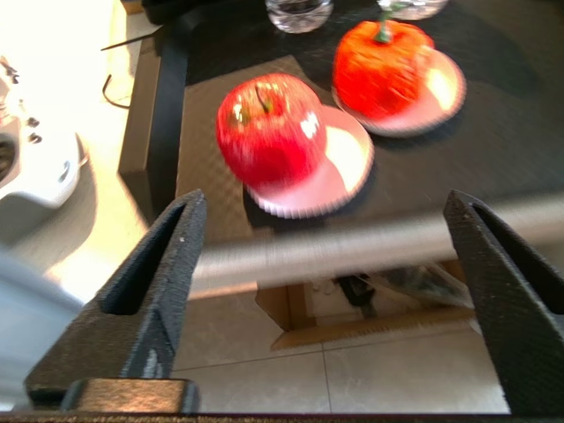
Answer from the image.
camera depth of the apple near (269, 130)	245 mm
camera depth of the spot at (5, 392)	233 mm
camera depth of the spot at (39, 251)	324 mm
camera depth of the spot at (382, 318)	901 mm
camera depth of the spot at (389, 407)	963 mm
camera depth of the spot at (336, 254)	276 mm
